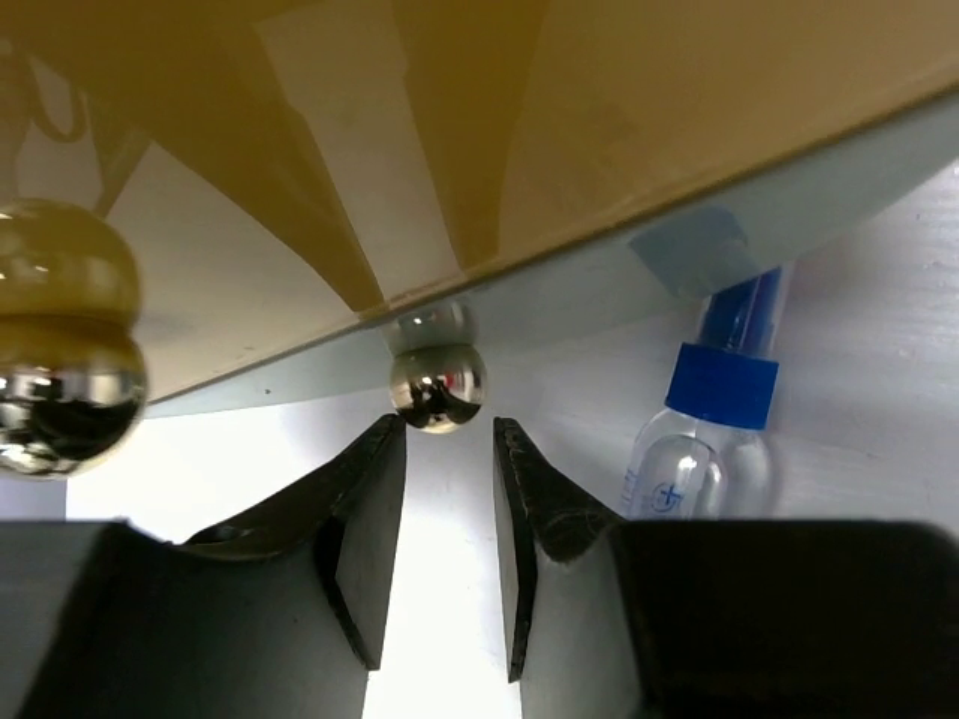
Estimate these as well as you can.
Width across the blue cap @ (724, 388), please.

2.1 cm

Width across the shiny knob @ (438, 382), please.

2.2 cm

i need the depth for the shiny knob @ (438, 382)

13.2 cm

